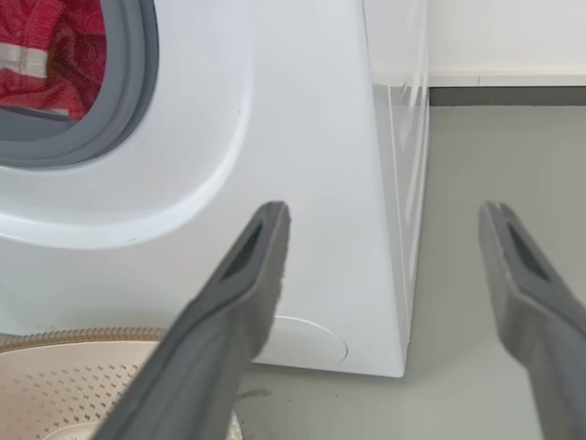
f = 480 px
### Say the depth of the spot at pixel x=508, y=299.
0.084 metres

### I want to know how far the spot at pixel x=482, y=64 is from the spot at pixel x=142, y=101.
0.701 metres

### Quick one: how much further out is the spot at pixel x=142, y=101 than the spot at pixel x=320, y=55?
0.091 metres

